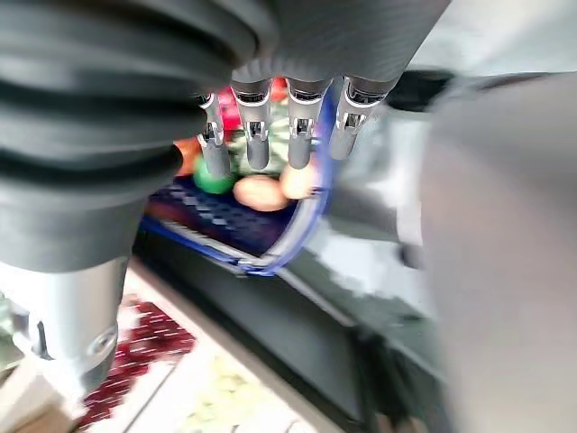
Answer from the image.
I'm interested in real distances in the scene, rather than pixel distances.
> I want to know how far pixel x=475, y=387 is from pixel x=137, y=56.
7.9 inches
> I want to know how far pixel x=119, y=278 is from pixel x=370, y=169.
26.4 inches
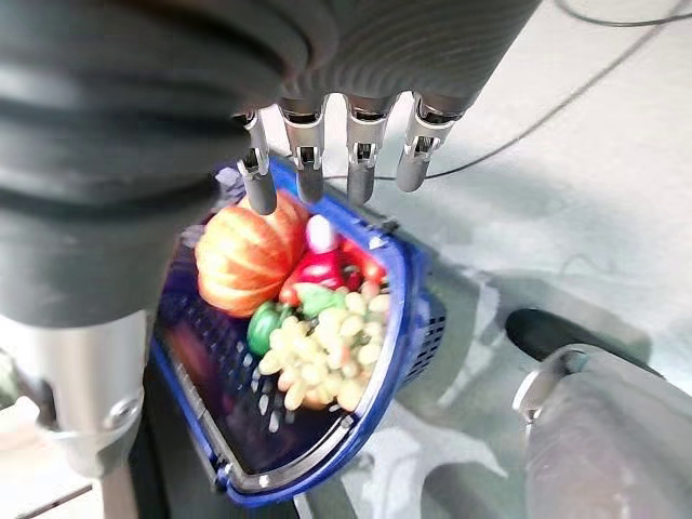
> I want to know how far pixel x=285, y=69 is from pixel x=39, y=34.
1.5 inches
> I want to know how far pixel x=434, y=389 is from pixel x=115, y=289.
24.9 inches
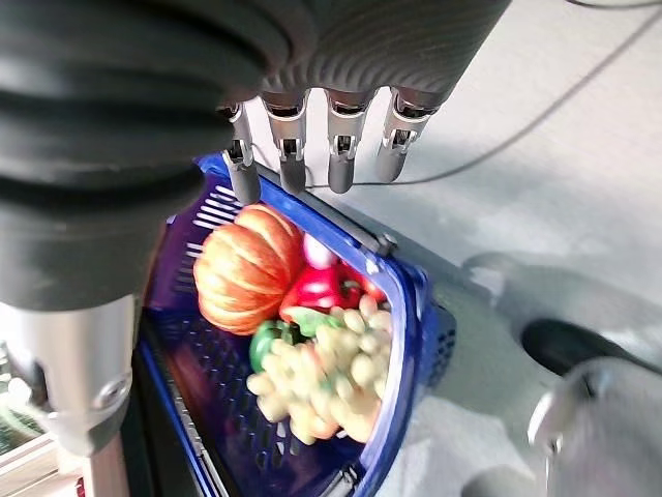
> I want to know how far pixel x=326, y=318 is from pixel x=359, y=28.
14.5 inches
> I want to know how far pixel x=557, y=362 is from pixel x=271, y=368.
15.3 inches
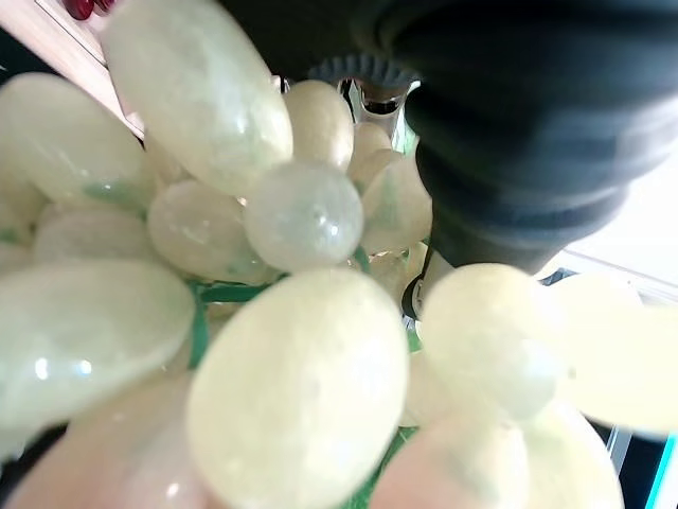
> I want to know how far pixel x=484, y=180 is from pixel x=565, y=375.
1.8 inches
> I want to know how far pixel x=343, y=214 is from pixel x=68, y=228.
2.3 inches
